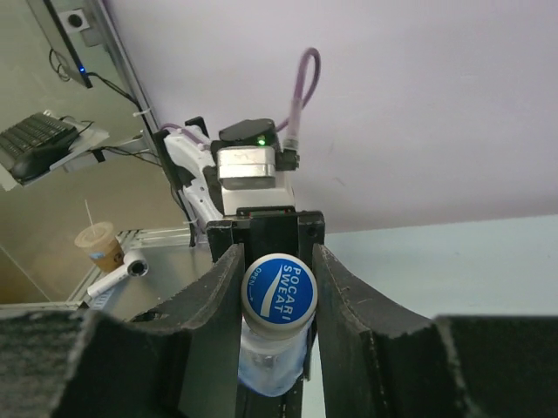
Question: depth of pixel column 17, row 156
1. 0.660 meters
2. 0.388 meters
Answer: 1

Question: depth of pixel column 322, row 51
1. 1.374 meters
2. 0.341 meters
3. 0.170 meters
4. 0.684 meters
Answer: 4

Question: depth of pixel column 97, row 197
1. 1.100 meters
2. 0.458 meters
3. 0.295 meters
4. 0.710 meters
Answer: 1

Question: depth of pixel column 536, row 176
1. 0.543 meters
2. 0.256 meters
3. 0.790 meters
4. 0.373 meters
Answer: 3

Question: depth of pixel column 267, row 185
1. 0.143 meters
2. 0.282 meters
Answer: 2

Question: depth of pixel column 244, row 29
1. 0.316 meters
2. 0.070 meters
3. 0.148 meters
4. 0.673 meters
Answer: 4

